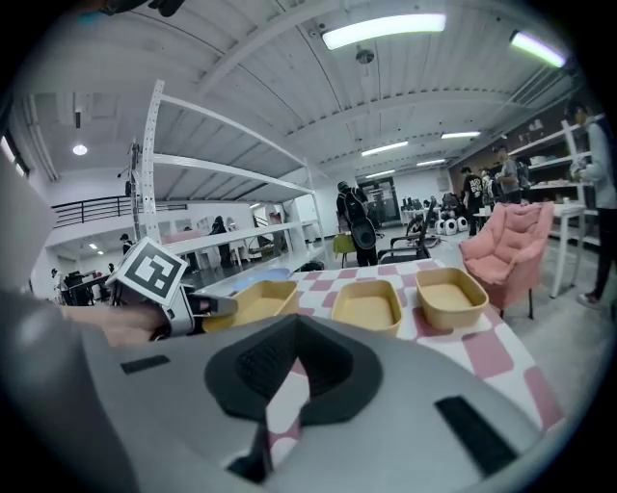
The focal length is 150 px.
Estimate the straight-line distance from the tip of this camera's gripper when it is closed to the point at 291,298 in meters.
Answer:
0.128

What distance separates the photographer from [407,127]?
2520 mm

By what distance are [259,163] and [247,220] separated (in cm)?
283.7

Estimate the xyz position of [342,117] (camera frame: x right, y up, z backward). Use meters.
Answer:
(0.747, 2.319, -2.075)

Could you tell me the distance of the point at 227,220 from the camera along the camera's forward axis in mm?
4444

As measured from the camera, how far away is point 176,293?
134 mm

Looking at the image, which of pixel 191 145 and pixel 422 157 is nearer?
pixel 191 145

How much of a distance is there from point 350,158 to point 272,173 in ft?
10.325

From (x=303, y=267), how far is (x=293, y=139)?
253.7 cm

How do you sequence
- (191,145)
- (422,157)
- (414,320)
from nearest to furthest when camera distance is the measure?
(414,320)
(191,145)
(422,157)

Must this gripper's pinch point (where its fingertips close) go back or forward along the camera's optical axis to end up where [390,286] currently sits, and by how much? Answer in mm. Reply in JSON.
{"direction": "forward", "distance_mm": 171}

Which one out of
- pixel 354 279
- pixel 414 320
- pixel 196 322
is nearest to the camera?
pixel 196 322

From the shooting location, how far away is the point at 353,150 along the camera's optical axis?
3719mm

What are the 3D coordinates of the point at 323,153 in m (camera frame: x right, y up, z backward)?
(0.624, 2.620, -3.690)

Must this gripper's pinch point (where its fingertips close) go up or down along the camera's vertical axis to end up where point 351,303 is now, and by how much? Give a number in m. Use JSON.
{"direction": "down", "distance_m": 0.085}

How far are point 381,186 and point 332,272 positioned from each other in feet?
17.943

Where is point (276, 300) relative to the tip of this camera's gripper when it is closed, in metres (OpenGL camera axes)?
(-0.046, -0.063, -0.186)

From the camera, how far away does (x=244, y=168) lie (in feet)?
5.299

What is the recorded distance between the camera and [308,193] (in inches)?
76.65

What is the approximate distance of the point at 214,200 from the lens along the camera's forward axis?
4.246 feet

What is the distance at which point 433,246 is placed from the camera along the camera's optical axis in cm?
258.1

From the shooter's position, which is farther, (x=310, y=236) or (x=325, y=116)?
(x=310, y=236)

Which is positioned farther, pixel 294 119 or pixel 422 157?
pixel 422 157

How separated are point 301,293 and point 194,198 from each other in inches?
50.65

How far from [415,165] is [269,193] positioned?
18.285 feet

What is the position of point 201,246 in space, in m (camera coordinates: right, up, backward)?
(-0.474, -0.005, -0.609)

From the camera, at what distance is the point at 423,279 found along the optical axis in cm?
28.2
